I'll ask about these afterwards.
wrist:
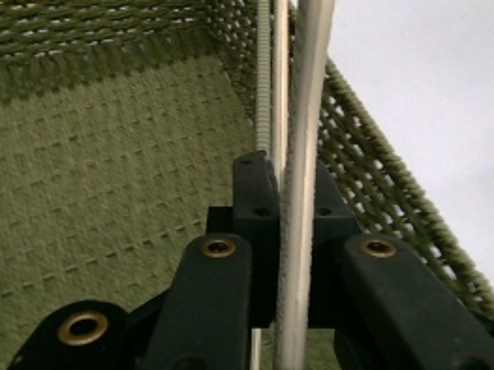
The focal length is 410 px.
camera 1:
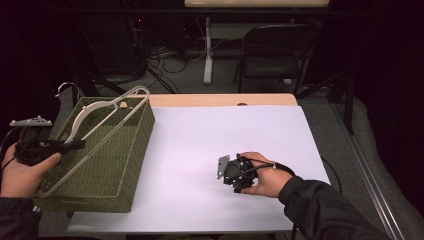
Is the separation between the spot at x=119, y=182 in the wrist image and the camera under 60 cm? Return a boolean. true
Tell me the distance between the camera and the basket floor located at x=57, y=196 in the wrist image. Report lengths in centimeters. Somewhere near 28.6 cm.
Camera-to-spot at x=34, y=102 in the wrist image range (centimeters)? I'd estimate 31.6 cm.
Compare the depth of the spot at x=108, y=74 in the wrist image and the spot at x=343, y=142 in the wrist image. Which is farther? I'd go with the spot at x=108, y=74 in the wrist image.
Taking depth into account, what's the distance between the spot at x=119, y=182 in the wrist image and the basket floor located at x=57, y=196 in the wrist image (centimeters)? 4.3 cm
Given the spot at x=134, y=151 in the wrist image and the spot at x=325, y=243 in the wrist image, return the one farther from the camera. My answer is the spot at x=134, y=151 in the wrist image.
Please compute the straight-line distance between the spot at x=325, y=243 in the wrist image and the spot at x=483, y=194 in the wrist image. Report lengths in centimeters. It's about 33.5 cm.
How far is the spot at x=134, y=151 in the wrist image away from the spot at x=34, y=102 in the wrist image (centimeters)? Somewhere around 8.9 cm.
